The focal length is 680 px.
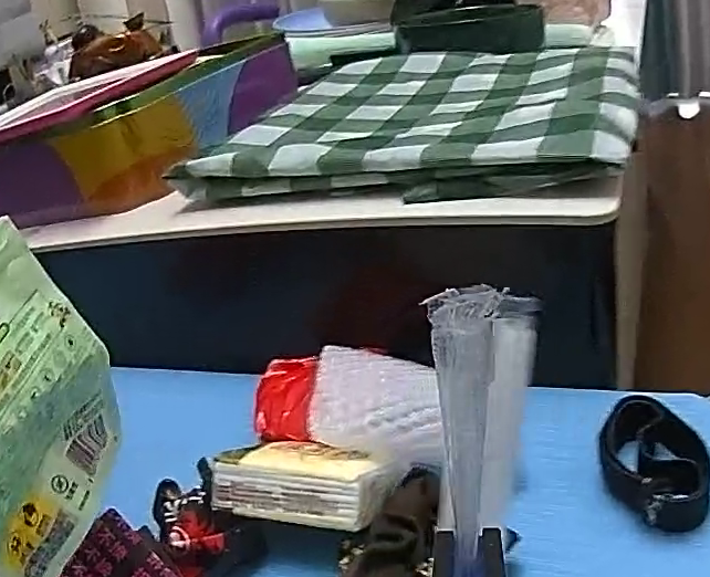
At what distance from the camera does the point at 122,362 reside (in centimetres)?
46.8

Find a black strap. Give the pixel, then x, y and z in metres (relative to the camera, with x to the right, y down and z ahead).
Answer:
(655, 467), at (0.121, 0.071, 0.249)

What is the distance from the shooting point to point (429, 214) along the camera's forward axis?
321 millimetres

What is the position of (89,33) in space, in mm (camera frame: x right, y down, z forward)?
(-263, -252, 595)

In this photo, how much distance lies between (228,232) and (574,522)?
236 mm

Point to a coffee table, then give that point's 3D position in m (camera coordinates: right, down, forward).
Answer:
[356,207], at (0.000, -0.042, 0.347)

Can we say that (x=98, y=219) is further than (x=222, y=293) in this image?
Yes

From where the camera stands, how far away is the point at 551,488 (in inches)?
11.10

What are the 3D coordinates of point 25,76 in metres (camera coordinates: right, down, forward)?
(-0.924, -0.608, 1.675)

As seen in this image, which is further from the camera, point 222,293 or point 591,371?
point 222,293

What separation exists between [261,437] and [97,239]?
18.2 cm

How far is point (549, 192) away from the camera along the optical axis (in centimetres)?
31.2

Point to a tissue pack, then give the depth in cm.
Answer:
[301, 483], 26.3 cm

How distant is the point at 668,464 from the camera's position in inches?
9.70

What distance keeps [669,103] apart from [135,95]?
184.5 centimetres

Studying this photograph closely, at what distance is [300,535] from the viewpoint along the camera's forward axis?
294 mm

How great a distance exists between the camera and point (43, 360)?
225 millimetres

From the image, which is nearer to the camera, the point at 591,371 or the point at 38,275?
the point at 38,275

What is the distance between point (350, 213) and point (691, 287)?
798 millimetres

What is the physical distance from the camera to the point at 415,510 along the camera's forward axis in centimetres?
24.4

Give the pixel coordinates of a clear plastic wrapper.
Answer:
[483,395]
